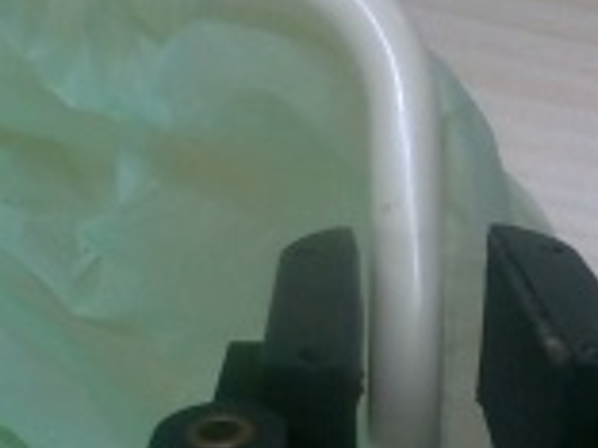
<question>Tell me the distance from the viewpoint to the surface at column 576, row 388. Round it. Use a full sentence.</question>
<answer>From the lens, the surface at column 576, row 388 is about 3 inches away.</answer>
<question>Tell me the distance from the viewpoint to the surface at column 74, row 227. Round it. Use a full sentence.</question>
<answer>From the lens, the surface at column 74, row 227 is about 6 inches away.</answer>
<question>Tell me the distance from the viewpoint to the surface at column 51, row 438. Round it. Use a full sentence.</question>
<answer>From the lens, the surface at column 51, row 438 is about 6 inches away.</answer>
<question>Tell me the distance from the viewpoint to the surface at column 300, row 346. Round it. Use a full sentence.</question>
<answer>From the lens, the surface at column 300, row 346 is about 3 inches away.</answer>
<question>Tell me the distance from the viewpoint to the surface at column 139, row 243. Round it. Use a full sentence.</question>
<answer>From the lens, the surface at column 139, row 243 is about 6 inches away.</answer>
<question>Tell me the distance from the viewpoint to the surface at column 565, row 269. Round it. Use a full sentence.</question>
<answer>From the lens, the surface at column 565, row 269 is about 3 inches away.</answer>
